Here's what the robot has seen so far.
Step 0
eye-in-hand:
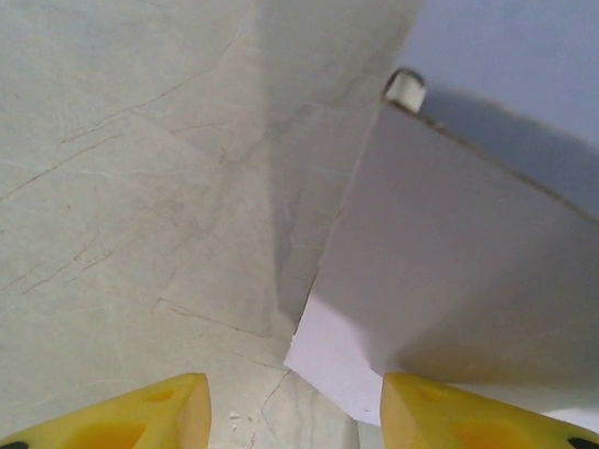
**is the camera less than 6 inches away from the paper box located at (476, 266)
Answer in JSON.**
{"value": true}

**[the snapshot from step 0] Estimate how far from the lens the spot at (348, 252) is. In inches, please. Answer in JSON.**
{"value_in": 3.0}

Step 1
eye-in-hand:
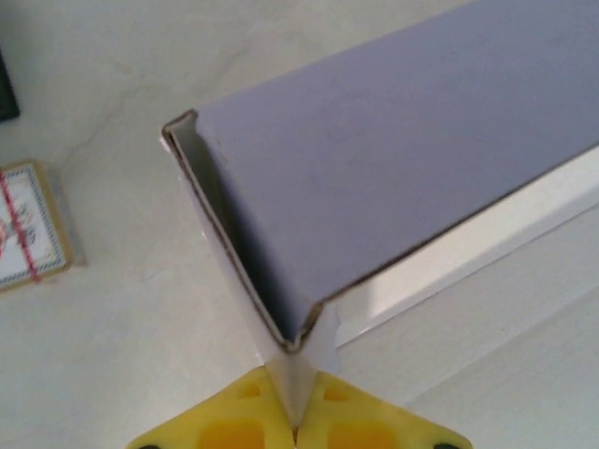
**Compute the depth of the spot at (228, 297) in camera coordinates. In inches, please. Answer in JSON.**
{"value_in": 9.2}

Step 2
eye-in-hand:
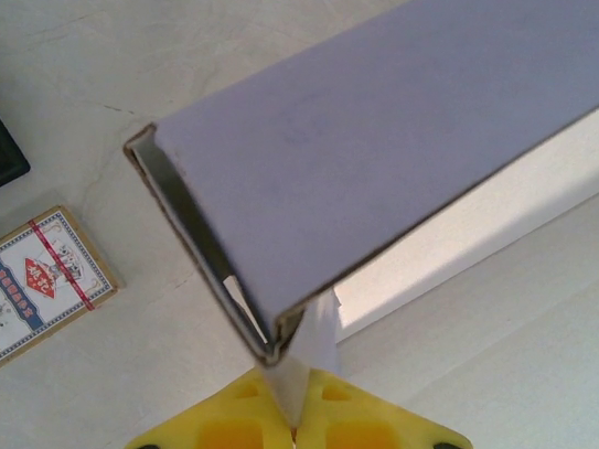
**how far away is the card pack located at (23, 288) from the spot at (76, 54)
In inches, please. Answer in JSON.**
{"value_in": 5.6}

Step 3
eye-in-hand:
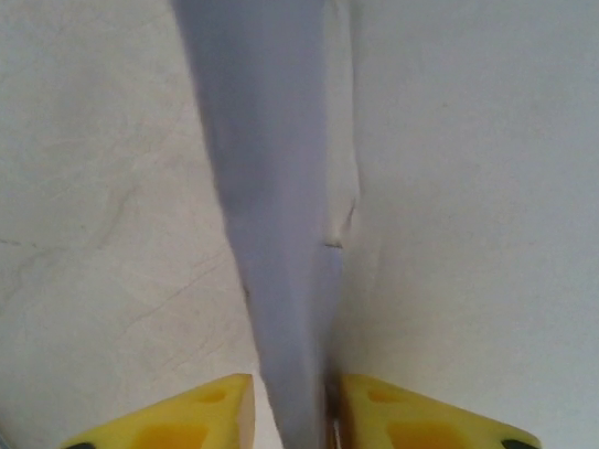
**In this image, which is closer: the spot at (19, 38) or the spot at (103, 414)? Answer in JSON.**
{"value": "spot at (103, 414)"}

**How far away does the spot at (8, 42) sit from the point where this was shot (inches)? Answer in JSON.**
{"value_in": 9.5}

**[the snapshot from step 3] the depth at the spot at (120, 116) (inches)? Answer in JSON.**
{"value_in": 9.8}

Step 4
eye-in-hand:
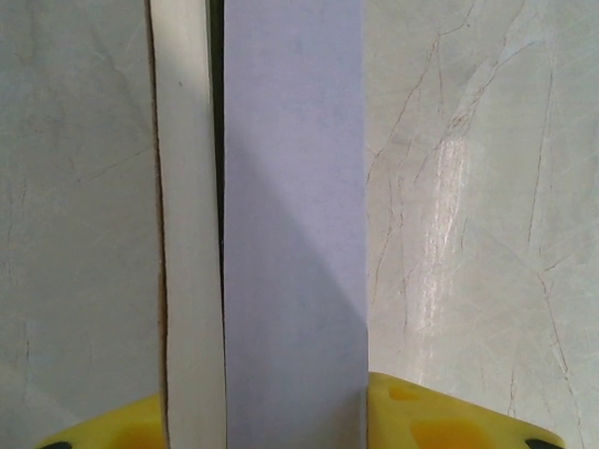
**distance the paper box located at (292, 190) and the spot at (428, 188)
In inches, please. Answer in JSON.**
{"value_in": 6.6}

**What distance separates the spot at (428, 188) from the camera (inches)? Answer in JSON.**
{"value_in": 9.0}

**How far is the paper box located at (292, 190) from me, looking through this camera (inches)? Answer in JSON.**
{"value_in": 3.0}

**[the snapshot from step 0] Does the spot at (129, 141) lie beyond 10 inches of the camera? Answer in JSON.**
{"value": false}

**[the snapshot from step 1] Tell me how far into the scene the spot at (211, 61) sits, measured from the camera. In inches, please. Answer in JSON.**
{"value_in": 9.5}

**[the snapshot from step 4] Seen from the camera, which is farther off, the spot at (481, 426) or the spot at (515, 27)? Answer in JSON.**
{"value": "spot at (515, 27)"}

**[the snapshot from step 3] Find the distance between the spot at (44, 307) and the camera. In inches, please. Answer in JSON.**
{"value_in": 8.5}

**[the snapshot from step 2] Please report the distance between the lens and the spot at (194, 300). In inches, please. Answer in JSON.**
{"value_in": 10.5}

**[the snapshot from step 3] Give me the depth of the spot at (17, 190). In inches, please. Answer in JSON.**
{"value_in": 8.9}

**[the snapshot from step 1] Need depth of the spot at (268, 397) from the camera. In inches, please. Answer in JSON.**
{"value_in": 3.1}

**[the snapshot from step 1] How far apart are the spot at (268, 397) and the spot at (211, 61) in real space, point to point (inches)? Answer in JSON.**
{"value_in": 8.2}

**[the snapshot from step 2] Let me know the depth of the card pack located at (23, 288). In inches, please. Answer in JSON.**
{"value_in": 9.1}

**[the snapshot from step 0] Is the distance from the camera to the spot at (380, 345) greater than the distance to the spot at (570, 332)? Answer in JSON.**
{"value": true}

